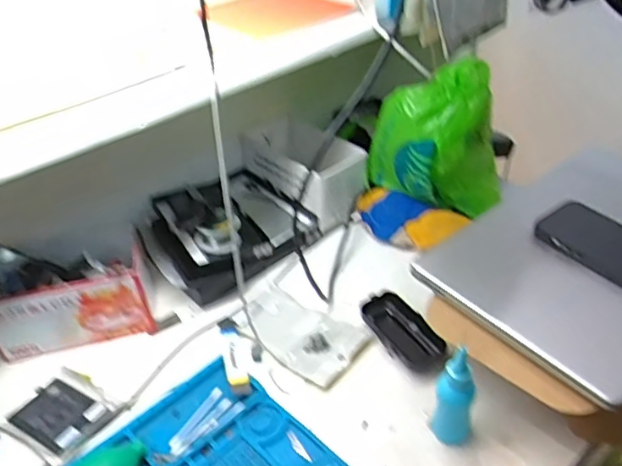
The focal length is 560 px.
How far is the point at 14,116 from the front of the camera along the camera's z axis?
503mm

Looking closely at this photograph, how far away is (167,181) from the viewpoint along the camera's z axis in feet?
2.60

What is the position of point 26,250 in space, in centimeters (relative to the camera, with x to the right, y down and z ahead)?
(-34.8, 2.2, 68.8)

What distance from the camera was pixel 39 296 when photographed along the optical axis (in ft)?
2.00

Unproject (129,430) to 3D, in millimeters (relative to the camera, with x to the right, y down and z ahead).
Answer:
(-181, 197, 555)

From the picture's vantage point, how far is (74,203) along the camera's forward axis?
29.31 inches

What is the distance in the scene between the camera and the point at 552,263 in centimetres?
60.3

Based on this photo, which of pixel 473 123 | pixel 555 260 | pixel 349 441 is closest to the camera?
pixel 349 441

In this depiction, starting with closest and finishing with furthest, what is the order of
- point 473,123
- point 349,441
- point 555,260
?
1. point 349,441
2. point 555,260
3. point 473,123

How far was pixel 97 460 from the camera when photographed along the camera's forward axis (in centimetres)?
48.6

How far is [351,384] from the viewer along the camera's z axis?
601 mm

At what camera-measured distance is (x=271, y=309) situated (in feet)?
2.24

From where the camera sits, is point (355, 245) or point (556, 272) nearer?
point (556, 272)

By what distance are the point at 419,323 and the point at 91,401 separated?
0.36 m

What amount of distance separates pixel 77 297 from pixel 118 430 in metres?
0.15

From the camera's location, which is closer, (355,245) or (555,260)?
(555,260)

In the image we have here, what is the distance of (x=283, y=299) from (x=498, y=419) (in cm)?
28.3

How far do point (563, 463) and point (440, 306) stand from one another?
7.23 inches

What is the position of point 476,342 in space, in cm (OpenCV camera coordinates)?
(16.5, 10.9, 55.4)

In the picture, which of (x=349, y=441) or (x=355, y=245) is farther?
(x=355, y=245)

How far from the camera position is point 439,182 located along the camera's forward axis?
759 millimetres

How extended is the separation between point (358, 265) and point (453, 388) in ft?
0.87

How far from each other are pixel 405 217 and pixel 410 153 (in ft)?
0.35
